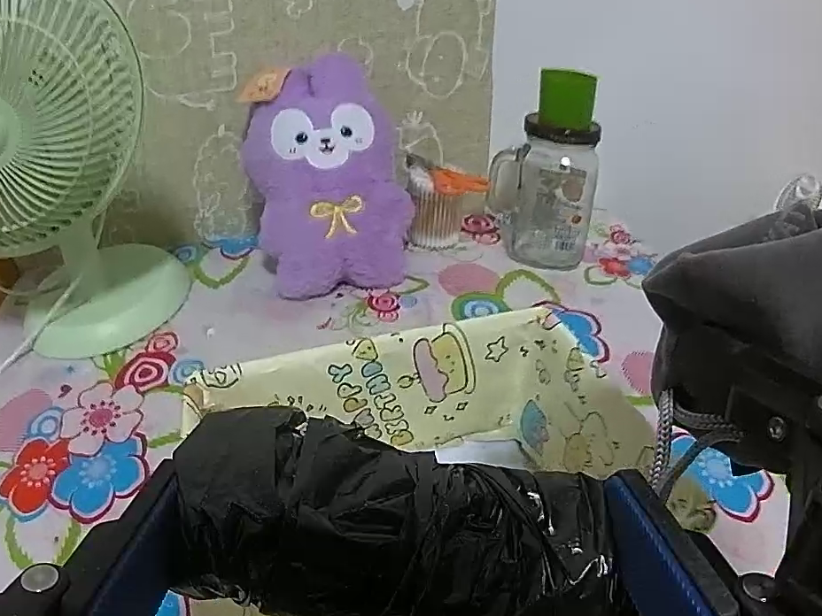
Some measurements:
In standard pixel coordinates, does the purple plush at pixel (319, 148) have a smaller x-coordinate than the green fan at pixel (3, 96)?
no
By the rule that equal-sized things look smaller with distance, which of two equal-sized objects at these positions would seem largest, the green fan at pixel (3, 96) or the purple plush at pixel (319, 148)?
the green fan
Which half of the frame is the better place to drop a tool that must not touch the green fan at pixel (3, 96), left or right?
right
